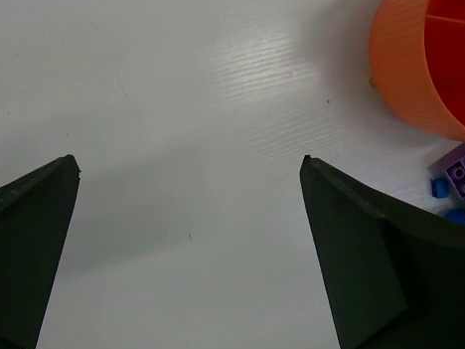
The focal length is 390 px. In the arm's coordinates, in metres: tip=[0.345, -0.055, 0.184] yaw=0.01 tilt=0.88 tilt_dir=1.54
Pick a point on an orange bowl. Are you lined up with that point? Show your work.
Orange bowl: at (445, 28)
Spot straight below the gripper: (185, 141)
Gap right in the image ≈ 0.172 m
Gap up in the image ≈ 0.077 m
Image right, in the arm's axes = (cos(yaw), sin(yaw)) = (cos(0.01), sin(0.01)) = (1.000, 0.010)
Image up, in the arm's axes = (-sin(yaw), cos(yaw)) = (-0.010, 1.000)
Move = gap right × image right + gap up × image up = 0.172 × (1.000, 0.010) + 0.077 × (-0.010, 1.000) = (0.171, 0.079) m
Goal = tip + move = (0.345, -0.055) + (0.171, 0.079) = (0.516, 0.024) m
Length of the move = √(0.171² + 0.079²) = 0.188 m
Lined up (within 0.02 m)? 0.188 ≥ 0.02, so no
